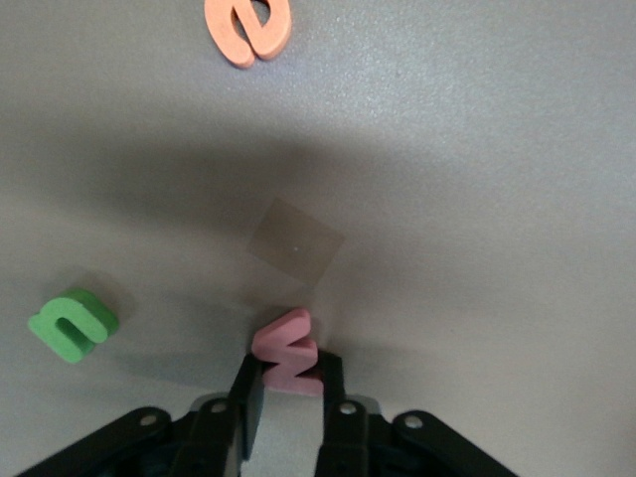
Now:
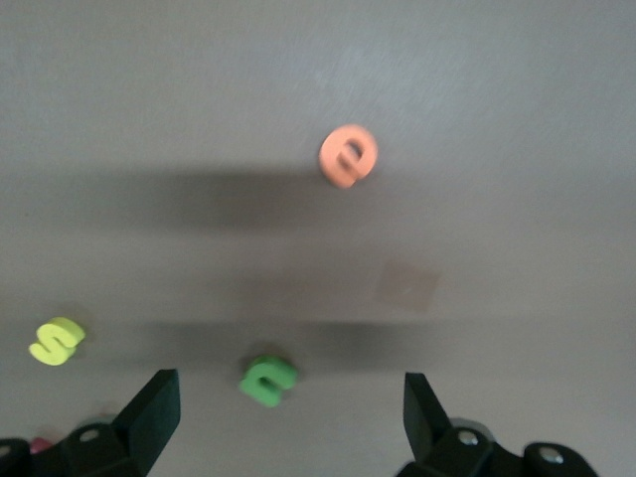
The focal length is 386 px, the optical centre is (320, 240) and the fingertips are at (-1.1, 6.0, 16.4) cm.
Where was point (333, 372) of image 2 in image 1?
[169, 335]
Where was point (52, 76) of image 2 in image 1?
out of view
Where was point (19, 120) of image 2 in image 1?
out of view
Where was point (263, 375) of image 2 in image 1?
[65, 315]
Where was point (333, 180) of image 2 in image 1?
[223, 48]
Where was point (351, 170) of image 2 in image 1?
[249, 36]
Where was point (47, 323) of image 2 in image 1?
out of view
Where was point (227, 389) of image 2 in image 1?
[13, 323]
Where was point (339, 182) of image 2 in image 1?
[231, 53]
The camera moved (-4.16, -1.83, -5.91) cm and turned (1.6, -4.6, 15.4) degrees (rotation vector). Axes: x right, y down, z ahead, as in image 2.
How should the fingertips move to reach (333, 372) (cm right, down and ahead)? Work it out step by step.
Match in image 1: (169, 335)
Lens distortion: small
Corrected for the turn = (169, 335) rotated by (-1.6, 4.6, -15.4) degrees = (233, 376)
Disparity in x = 233 - 333 = -100 px
Pixels from centre = 233 - 320 = -87 px
Depth = (focal length * move right - pixels from centre * move ahead) / disparity = (386 * (-4.16) - (-87) * (-5.91)) / (-100) = (-1605.76 - 514.17) / (-100) = -2119.93 / (-100) = 21.2 cm
Right of the camera = (x - centre x) * depth / focal length = (333 - 320) * 21.2 / 386 = 0.7 cm
Down from the camera = (y - centre y) * depth / focal length = (372 - 240) * 21.2 / 386 = 7.2 cm
From the fingertips = (right, down, depth) - fingertips = (0.7, 7.2, 21.2) - (-1.1, 6.0, 16.4) = (1.8, 1.2, 4.8) cm
Is that point where the fingertips would close? no
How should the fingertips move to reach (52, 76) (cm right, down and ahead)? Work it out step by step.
Match in image 1: out of view, so can't triangulate
Estimated depth ≈ 17.5 cm
Right of the camera ≈ -12.3 cm
Down from the camera ≈ -7.5 cm
From the fingertips = (right, down, depth) - fingertips = (-12.3, -7.5, 17.5) - (-1.1, 6.0, 16.4) = (-11.2, -13.5, 1.1) cm
Is that point where the fingertips would close? no
